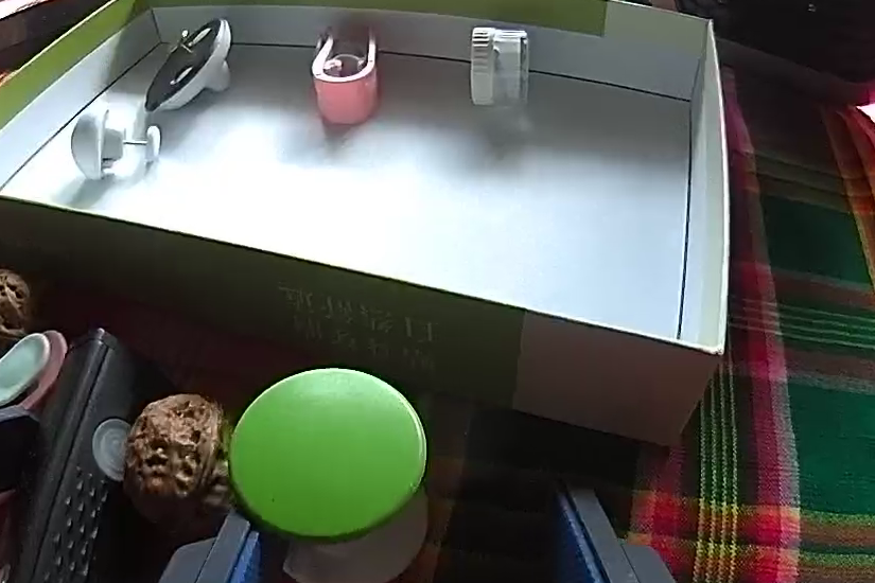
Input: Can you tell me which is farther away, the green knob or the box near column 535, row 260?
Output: box
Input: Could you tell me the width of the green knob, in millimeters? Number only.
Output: 32
